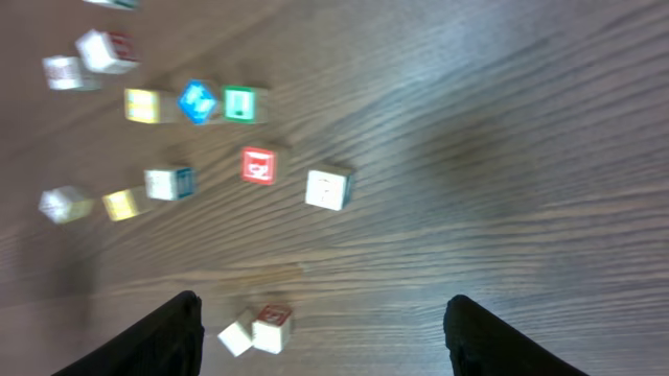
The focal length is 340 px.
**Question:** Would the left-right distance between the red-faced cube at pixel [273, 324] and the white-and-blue cube at pixel [170, 181] start shrinking if the red-faced cube at pixel [273, 324] rolled toward the right of the picture?
**Answer:** no

**Question:** Moving the red-faced cube at pixel [273, 324] only sideways to close the gap with the white-and-blue cube at pixel [170, 181], does it go left or right?
**Answer:** left

**Question:** A horizontal line sweeps down the photo from the top edge. Which of the red-faced cube at pixel [273, 324] or the white-and-blue cube at pixel [170, 181] does it touch first?
**Answer:** the white-and-blue cube

